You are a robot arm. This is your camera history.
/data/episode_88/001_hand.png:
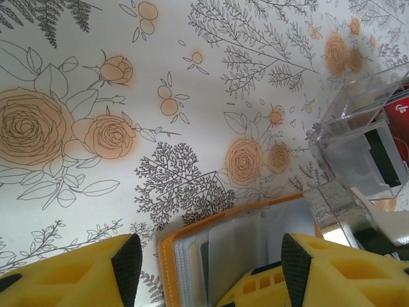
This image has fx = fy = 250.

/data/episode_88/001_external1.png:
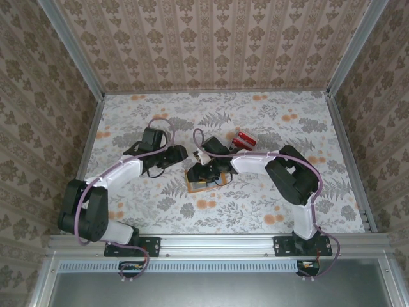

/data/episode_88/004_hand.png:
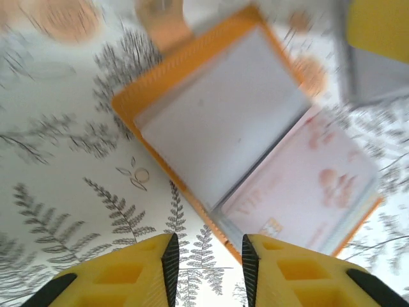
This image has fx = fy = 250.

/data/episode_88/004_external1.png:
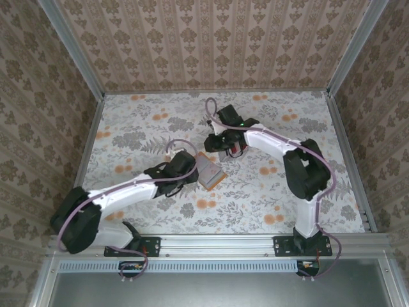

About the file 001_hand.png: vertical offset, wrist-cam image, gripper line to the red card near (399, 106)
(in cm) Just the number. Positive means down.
-1.1
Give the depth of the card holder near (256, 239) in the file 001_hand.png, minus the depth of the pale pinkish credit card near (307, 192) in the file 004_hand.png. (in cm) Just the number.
5.6
